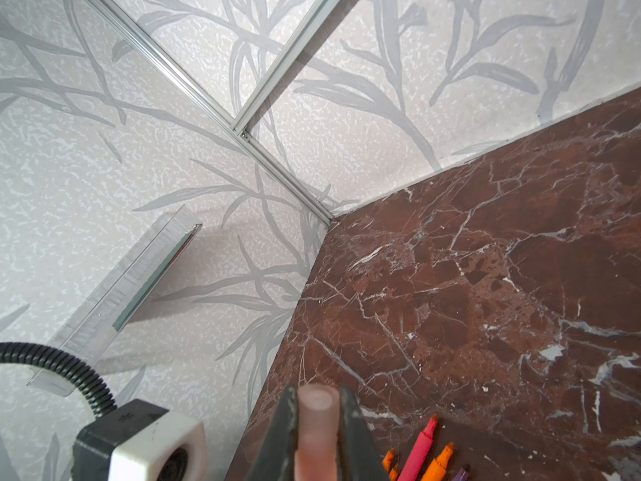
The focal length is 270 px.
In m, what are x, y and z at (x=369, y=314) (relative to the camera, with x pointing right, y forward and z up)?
(0.093, 0.521, -0.133)

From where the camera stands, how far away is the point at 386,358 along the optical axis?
436 mm

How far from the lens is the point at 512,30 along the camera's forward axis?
1.416ft

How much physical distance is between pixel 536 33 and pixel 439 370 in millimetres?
492

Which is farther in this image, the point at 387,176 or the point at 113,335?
the point at 387,176

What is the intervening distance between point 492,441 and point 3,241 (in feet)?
2.596

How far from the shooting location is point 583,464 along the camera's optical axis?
0.235m

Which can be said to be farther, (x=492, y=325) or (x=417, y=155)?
(x=417, y=155)

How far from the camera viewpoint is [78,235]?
53.4 cm

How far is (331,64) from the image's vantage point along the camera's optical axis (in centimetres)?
56.4

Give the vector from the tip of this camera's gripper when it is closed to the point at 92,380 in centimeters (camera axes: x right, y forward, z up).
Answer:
(-12.5, 5.5, -2.3)

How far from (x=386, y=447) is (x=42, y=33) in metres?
0.968

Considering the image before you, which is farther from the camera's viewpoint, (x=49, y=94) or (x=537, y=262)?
(x=49, y=94)

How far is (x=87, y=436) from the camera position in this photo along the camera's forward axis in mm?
113

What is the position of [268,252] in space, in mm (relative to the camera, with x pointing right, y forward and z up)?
(-155, 791, -35)

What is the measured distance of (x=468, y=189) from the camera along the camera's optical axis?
20.45 inches

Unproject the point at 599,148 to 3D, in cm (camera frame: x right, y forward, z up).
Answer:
(38.6, 38.5, 11.9)

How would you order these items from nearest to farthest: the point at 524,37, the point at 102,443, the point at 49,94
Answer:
the point at 102,443
the point at 524,37
the point at 49,94

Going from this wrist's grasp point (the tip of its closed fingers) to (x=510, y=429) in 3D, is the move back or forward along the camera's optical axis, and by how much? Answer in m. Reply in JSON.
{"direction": "forward", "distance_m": 0.187}

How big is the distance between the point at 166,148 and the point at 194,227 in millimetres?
243

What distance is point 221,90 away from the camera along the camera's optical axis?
710mm

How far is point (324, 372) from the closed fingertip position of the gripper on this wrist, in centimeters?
46.4

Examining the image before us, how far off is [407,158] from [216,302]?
57.9cm

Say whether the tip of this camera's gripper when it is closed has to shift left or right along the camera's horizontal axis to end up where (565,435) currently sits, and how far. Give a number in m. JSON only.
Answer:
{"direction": "right", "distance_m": 0.228}

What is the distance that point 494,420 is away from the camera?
0.967 feet

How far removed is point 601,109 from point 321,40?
1.556 ft

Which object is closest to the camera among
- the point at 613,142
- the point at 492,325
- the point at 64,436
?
the point at 492,325
